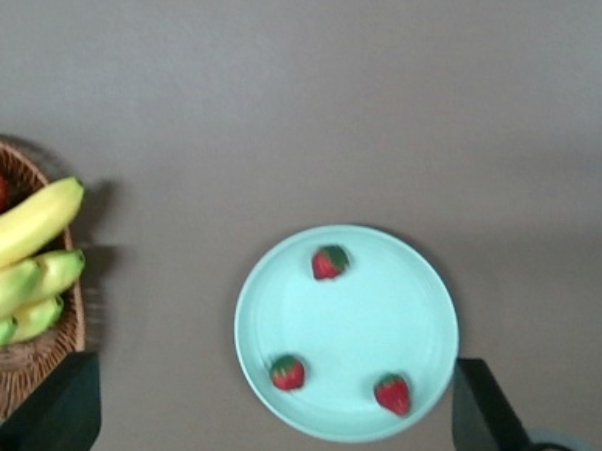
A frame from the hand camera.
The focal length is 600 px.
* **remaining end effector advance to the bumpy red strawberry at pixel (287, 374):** 37 cm
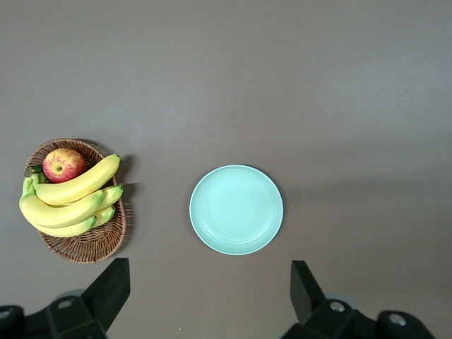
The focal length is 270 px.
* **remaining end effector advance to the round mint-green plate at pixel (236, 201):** 43 cm
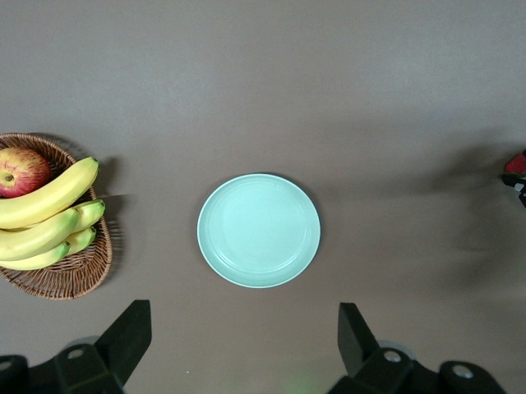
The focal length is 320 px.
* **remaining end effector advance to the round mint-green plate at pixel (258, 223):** 37 cm
